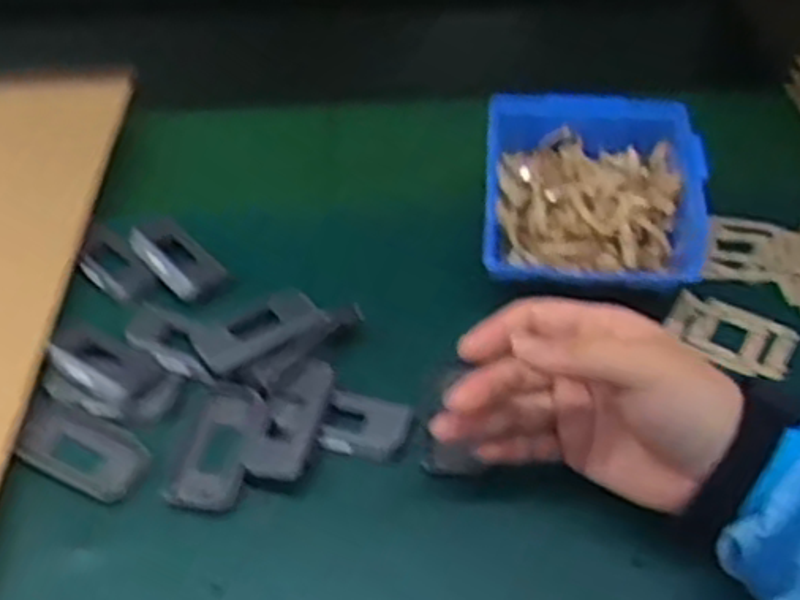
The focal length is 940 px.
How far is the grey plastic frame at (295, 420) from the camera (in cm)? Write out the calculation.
Endpoints: (316, 359), (267, 480)
Physical size: about 7.1 cm
Size in pixels = sqrt((316 - 267)^2 + (480 - 359)^2) = 131 px
Distance from the camera = focal length * physical size / size in pixels = 940 * 7.1 / 131 = 50.9 cm
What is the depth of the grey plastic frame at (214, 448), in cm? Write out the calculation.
Endpoints: (246, 388), (193, 510)
Physical size: about 7.1 cm
Size in pixels = sqrt((246 - 193)^2 + (510 - 388)^2) = 133 px
Distance from the camera = focal length * physical size / size in pixels = 940 * 7.1 / 133 = 50.2 cm
